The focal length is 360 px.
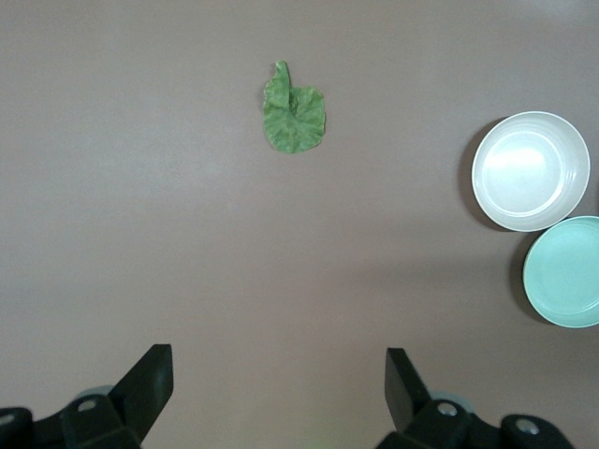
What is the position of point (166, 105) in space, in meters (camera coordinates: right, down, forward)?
(-0.229, -0.207, 0.606)

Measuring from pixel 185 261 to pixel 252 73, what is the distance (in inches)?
13.44

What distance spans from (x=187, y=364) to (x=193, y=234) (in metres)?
0.24

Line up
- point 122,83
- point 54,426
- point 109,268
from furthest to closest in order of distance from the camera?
point 109,268
point 122,83
point 54,426

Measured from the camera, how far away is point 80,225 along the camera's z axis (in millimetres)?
630

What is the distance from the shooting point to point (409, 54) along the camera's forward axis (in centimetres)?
59.9

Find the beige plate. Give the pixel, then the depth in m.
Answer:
[531,170], 0.616 m

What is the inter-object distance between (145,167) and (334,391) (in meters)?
0.53

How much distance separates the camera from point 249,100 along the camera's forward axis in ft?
1.99

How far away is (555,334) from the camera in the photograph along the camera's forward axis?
66.4 cm

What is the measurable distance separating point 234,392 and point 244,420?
6.0 centimetres

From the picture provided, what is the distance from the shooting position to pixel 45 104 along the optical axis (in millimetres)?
604

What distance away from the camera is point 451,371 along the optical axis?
2.201ft

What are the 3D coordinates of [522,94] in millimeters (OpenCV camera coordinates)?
(373, -228, 608)

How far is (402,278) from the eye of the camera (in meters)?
0.65

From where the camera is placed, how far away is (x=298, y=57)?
59.9 cm

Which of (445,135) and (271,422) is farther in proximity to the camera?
(271,422)
